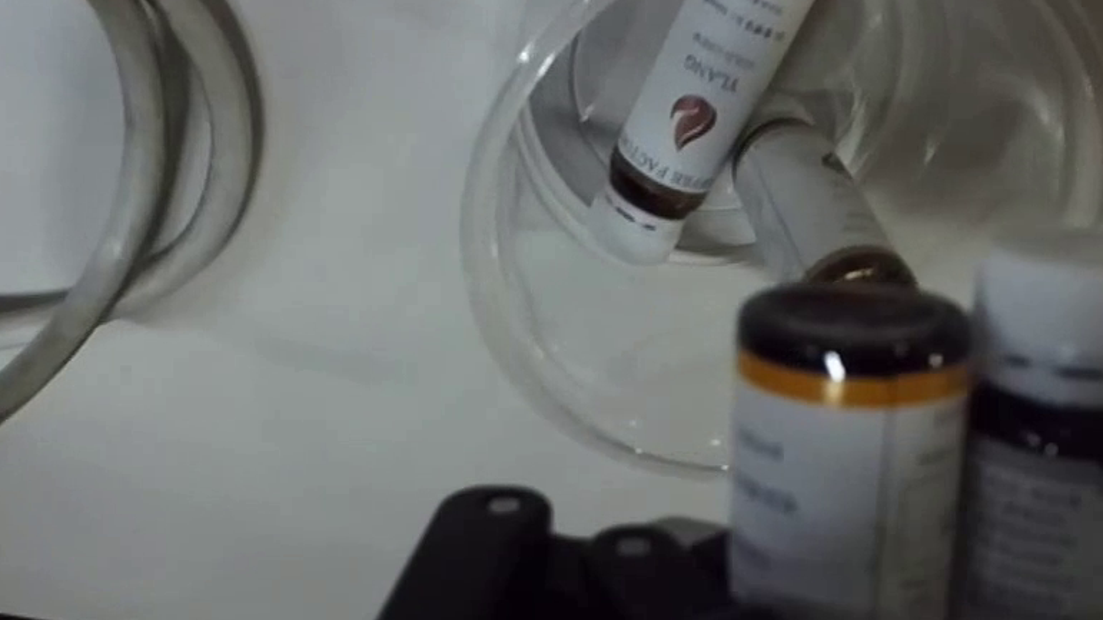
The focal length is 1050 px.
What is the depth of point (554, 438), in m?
0.306
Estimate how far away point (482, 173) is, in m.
0.245
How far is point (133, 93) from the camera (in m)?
0.211
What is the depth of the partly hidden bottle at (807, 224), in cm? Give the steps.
Real span ≈ 2.3 cm
Edges: (761, 253), (861, 192)
Apparent span = √((861 - 761)² + (253 - 192)²) = 117 px
Distance from the camera = focal length × real span / apparent span = 1050 × 2.3 / 117 = 20.6 cm
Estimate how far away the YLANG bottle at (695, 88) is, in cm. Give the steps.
Real span ≈ 2.3 cm
Edges: (653, 66), (749, 117)
Apparent span = √((749 - 653)² + (117 - 66)²) = 109 px
Distance from the camera = focal length × real span / apparent span = 1050 × 2.3 / 109 = 22.2 cm
